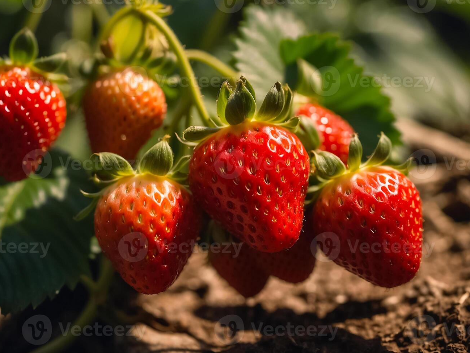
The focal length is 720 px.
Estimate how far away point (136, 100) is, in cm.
22.0
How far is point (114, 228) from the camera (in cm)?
19.6
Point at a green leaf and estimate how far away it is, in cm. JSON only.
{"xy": [324, 65], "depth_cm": 25.6}
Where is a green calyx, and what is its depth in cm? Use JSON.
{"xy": [16, 57], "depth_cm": 22.2}
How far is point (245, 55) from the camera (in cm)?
24.7
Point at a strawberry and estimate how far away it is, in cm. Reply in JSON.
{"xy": [252, 168], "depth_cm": 19.3}
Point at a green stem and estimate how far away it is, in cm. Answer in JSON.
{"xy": [173, 46], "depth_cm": 22.1}
